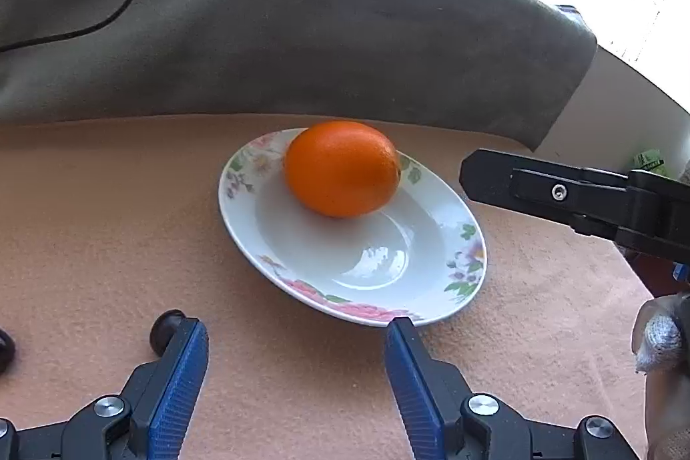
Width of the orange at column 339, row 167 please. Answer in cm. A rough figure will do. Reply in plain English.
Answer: The orange at column 339, row 167 is approximately 8 cm in width.
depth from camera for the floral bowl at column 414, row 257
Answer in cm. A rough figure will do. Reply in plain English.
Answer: The z-distance from the camera to the floral bowl at column 414, row 257 is 27 cm.
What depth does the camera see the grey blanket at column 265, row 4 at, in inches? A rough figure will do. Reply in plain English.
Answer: The distance between the lens and the grey blanket at column 265, row 4 is 10 in.
